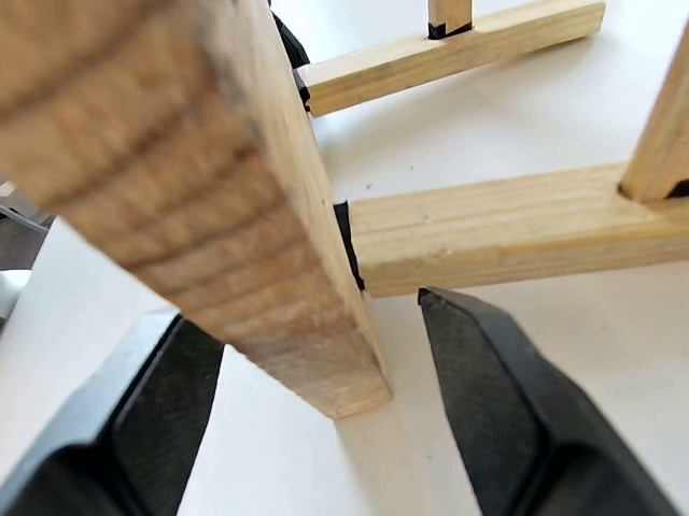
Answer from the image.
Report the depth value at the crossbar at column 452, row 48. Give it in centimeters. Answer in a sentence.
The depth is 19.2 cm.
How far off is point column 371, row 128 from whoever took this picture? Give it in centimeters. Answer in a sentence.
The depth is 20.7 cm.
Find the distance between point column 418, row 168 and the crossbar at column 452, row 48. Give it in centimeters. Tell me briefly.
8.0 cm
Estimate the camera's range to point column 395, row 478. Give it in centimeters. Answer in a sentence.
That's 9.8 cm.
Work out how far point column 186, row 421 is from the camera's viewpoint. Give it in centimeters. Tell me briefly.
Looks like 7.0 cm.
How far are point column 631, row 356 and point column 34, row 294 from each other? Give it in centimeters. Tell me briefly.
~28.2 cm
